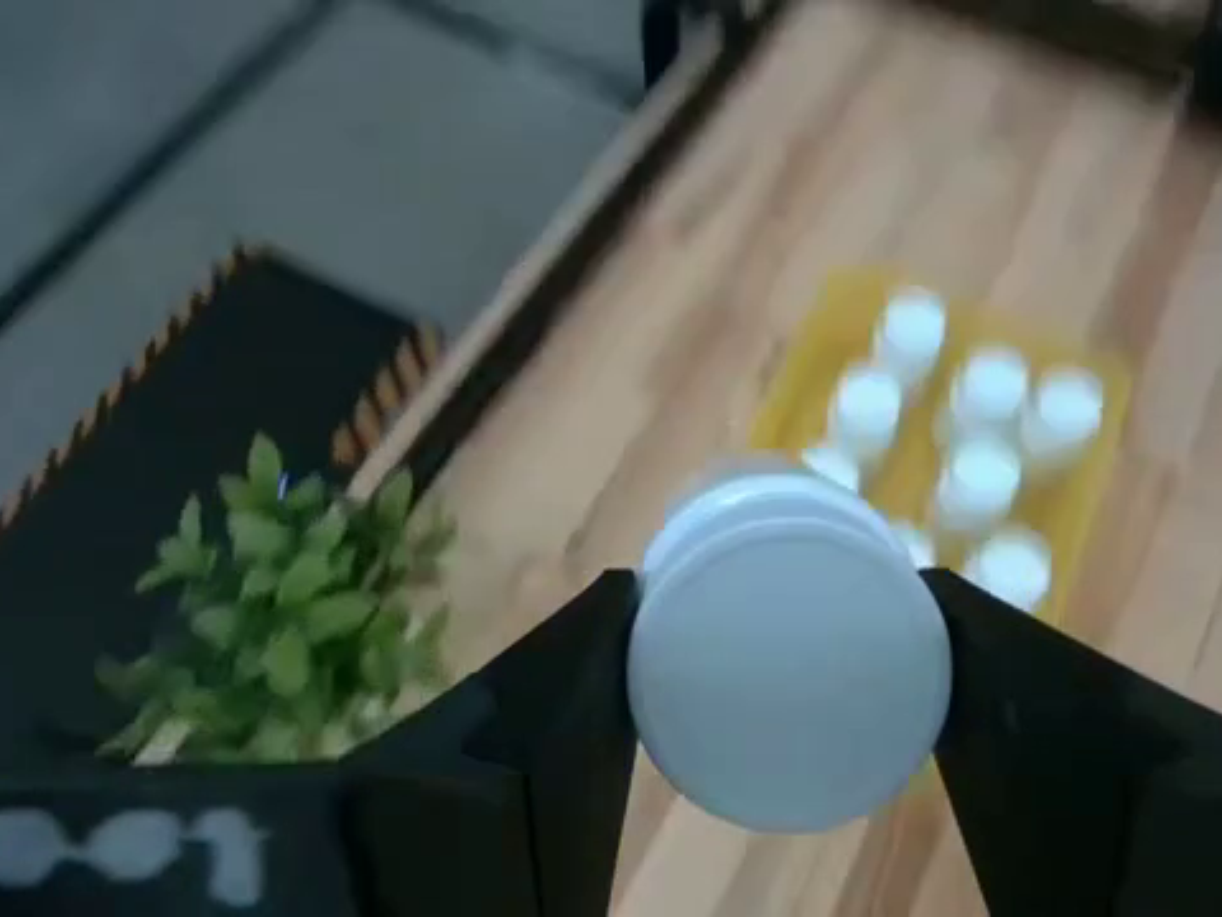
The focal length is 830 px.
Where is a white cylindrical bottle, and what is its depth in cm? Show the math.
Location: (1006, 569)
Opposite edges: (982, 545), (1050, 584)
Apparent span = √((1050 - 982)² + (584 - 545)²) = 78 px
Physical span ≈ 3.9 cm
Distance = focal length · physical span / apparent span = 830 · 3.9 / 78 = 41.5 cm
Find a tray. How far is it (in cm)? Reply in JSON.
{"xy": [1057, 505], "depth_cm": 50.2}
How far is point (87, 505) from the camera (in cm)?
131.6
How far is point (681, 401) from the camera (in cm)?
53.5
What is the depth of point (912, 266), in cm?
57.4
